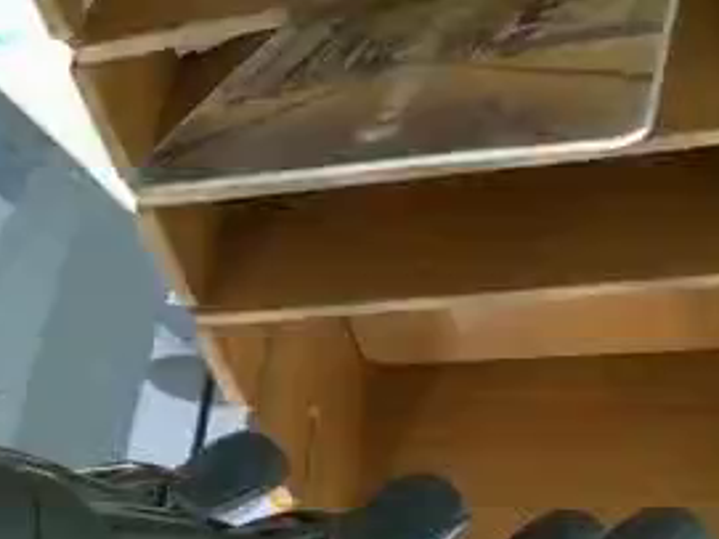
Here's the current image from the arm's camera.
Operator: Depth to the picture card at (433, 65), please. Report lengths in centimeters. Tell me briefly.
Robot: Estimated at 13 cm.
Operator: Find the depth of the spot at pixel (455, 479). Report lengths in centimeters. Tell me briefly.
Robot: The spot at pixel (455, 479) sits about 24 cm away.
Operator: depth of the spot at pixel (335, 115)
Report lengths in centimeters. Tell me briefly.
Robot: The depth is 12 cm.
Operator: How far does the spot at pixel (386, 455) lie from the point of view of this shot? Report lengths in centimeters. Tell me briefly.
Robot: I'd estimate 25 cm.
